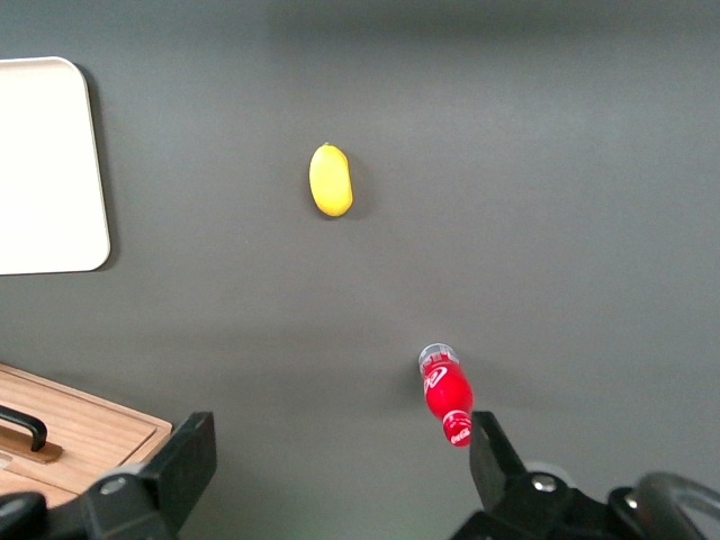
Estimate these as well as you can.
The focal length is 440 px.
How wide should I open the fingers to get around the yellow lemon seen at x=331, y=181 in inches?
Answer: About 2.0 in across.
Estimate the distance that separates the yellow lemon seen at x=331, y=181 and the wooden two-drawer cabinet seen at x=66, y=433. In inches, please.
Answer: Estimated: 17.5 in.
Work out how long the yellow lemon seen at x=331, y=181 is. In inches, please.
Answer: It measures roughly 3.4 in.
